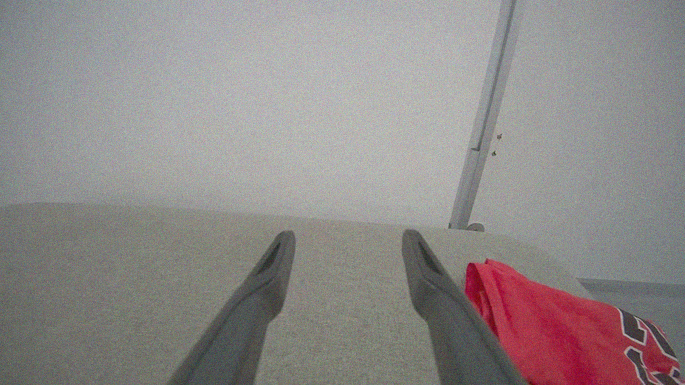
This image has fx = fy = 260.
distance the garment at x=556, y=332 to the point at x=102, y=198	0.915 meters
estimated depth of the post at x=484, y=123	0.538 meters
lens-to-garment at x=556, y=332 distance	0.223 meters
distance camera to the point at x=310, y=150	0.580 meters
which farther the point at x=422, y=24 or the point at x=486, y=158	The point at x=486, y=158
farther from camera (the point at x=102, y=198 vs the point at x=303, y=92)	The point at x=102, y=198
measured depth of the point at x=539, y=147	0.556 meters
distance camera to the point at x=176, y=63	0.503 meters
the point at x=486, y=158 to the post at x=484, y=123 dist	0.079 meters
